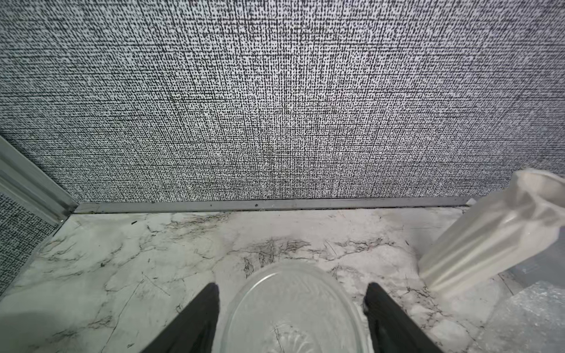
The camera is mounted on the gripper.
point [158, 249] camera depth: 31cm
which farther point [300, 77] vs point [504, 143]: point [504, 143]
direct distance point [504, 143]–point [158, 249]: 60cm
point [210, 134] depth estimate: 31cm
